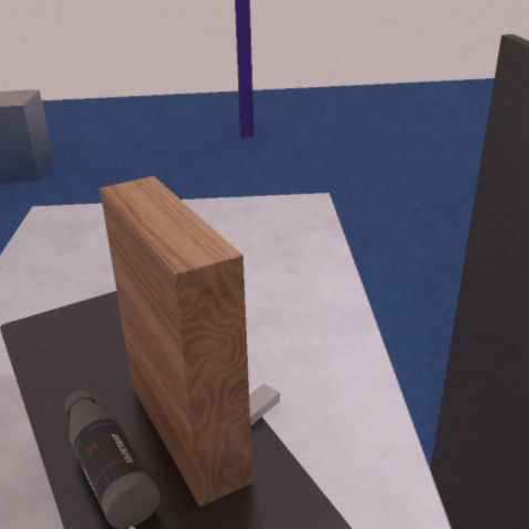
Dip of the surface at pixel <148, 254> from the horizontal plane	89 deg
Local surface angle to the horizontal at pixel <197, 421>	90 deg
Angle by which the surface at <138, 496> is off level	90 deg
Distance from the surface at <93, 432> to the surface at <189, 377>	15.1 cm
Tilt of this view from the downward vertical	60 deg
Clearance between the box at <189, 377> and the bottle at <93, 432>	3.2 cm
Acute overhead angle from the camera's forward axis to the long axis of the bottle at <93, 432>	32 deg
